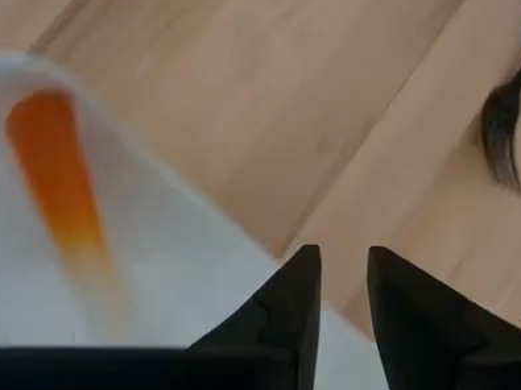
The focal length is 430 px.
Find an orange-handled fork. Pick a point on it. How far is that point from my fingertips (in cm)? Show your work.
Where the fingertips would meet: pixel (349, 269), depth: about 11.0 cm
Orange-handled fork: pixel (57, 178), depth: about 17.3 cm
Forward = object depth - fingertip depth = 17.3 - 11.0 = 6.3 cm
Right of the fingertips: about -11.3 cm
Down from the fingertips: about -2.6 cm
Straight-line distance = sqrt(forward^2 + right^2 + down^2) = sqrt(6.3^2 + (-11.3)^2 + (-2.6)^2) = 13.2 cm
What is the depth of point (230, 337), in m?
0.06
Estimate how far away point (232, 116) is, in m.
0.20
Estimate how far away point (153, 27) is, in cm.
18.2
